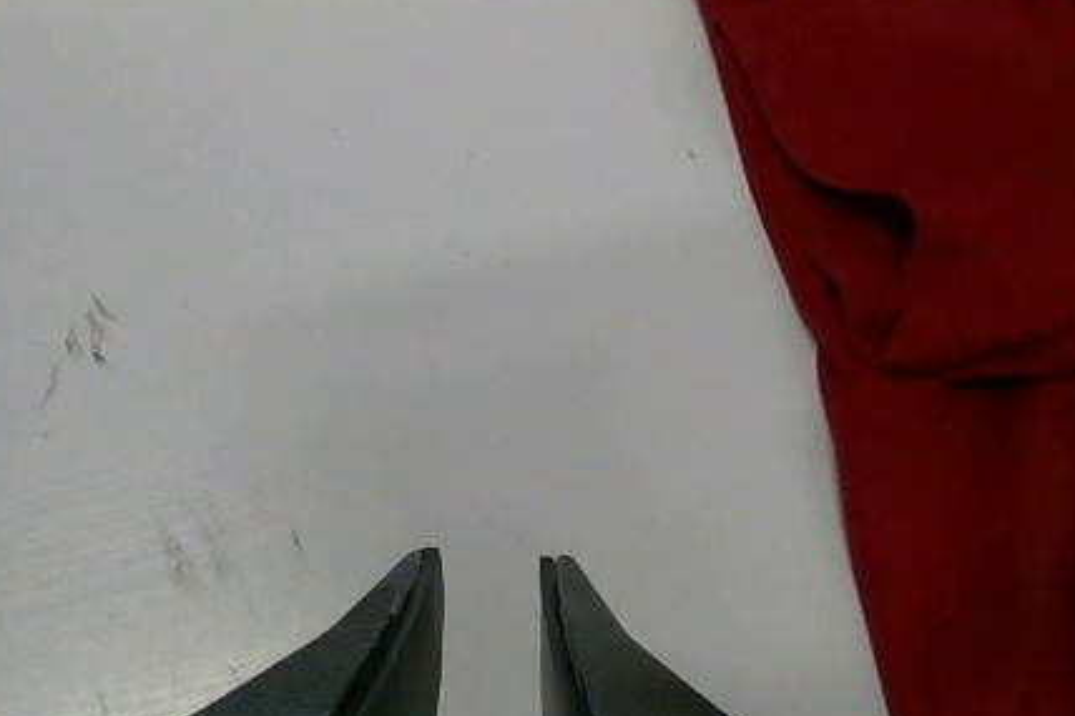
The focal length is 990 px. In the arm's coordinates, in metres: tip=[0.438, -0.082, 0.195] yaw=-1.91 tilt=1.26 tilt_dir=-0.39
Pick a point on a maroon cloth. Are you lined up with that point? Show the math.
Maroon cloth: pixel (995, 192)
Going straight down, the gripper lands at: (423, 713)
Error right in the picture ≈ 0.225 m
Error up in the picture ≈ 0.217 m
Picture right, in the arm's axes = (cos(yaw), sin(yaw)) = (cos(-1.91), sin(-1.91)) = (-0.333, -0.943)
Picture up, in the arm's axes = (-sin(yaw), cos(yaw)) = (0.943, -0.333)
Move = error right · picture right + error up · picture up = 0.225 · (-0.333, -0.943) + 0.217 · (0.943, -0.333) = (0.130, -0.284) m
Goal = tip + move = (0.438, -0.082) + (0.130, -0.284) = (0.568, -0.366) m
Distance to move = √(0.130² + (-0.284)²) = 0.312 m
Lined up (within 0.02 m)? 0.312 ≥ 0.02, so no
